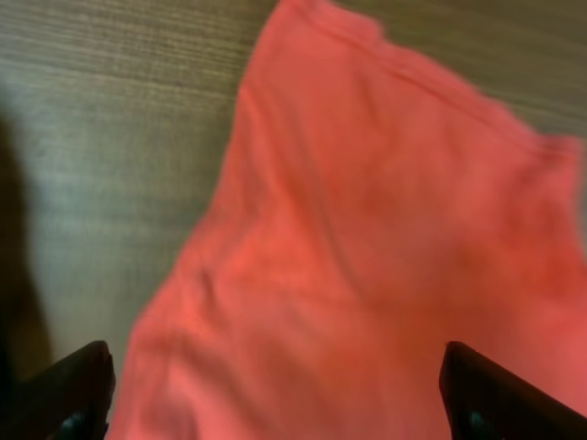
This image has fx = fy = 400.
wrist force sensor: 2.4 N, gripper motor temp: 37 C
Estimate how far from the lens the point at (x=431, y=229) is. I need it in mm.
=> I'd estimate 213 millimeters.
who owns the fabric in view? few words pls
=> can't tell from the photo
Kindly provide the distance between the point at (x=376, y=325) and the point at (x=431, y=229). I need it in mm.
=> About 59 millimeters.
Find the real distance, not the image one, between the point at (x=466, y=47) and the red T-shirt at (x=379, y=245). I need it in mm.
=> Around 119 millimeters.
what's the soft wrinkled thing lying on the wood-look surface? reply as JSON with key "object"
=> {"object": "piece of cloth"}
Give the depth of the point at (x=568, y=381) relative to the camera. I need it in mm.
=> Roughly 230 millimeters.
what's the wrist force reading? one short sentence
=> The wrist force sensor reads 2.4 N.
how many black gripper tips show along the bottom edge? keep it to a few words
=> two gripper tips
